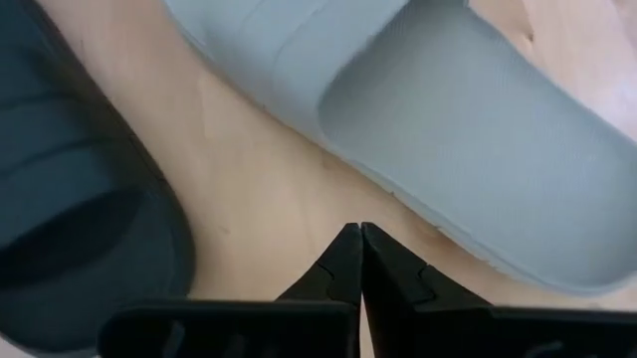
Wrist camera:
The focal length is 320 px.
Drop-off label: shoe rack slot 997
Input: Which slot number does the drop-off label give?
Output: Slot 997
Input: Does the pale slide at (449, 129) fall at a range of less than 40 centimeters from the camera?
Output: yes
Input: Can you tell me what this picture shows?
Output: A black gripper is above a light wood-look surface with a pale grey slide sandal and a dark one on it.
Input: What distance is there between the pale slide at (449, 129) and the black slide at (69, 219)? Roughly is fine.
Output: about 18 centimeters
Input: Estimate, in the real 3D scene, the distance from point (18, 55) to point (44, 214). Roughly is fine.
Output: about 6 centimeters
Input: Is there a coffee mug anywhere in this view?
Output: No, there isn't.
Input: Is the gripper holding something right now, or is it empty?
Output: The gripper looks empty, with nothing held in its jaws.
